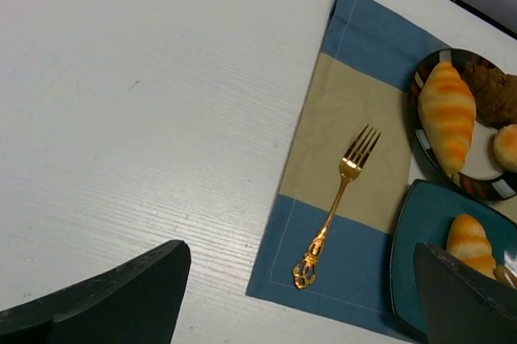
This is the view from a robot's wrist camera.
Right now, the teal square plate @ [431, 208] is 37.1 cm from the gripper tips.
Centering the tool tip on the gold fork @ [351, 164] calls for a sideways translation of 4.6 cm right.
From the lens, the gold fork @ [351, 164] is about 48.2 cm away.
